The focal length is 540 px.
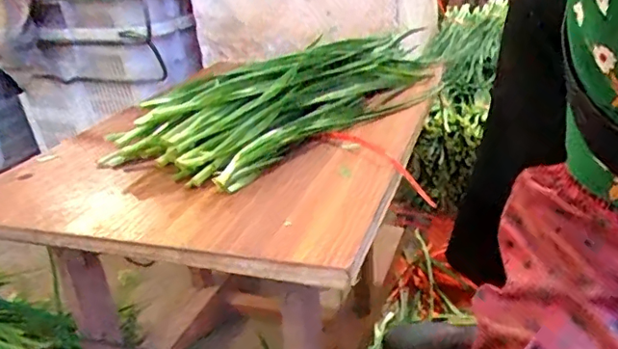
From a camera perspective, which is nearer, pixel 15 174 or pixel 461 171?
pixel 15 174

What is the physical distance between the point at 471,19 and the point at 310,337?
1157 mm

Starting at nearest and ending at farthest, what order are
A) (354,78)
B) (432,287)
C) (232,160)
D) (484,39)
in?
1. (232,160)
2. (354,78)
3. (432,287)
4. (484,39)

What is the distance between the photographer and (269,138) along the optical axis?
1.679 feet

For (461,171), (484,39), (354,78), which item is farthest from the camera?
(484,39)

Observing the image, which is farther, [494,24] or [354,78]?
[494,24]

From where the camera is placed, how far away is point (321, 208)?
16.51 inches

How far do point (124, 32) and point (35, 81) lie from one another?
324 millimetres

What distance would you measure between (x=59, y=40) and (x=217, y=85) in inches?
23.05

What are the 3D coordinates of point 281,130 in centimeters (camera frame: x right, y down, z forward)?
(-2.7, -4.3, 52.9)

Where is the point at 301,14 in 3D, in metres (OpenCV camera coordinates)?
(-0.012, -0.270, 0.921)

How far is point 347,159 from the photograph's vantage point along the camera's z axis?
0.506 meters

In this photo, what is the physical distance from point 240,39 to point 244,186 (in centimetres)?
61.3

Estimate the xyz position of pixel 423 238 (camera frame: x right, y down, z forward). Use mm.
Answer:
(183, 102, 869)

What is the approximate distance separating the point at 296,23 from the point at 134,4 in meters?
0.284

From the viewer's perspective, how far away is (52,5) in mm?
937

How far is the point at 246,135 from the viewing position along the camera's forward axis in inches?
19.68

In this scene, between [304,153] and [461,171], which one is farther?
[461,171]

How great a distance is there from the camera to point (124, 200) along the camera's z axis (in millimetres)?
466

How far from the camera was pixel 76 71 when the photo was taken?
103.1cm

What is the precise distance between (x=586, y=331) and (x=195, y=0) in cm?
91.0

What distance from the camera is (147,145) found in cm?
50.5

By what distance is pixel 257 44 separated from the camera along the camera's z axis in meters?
1.008
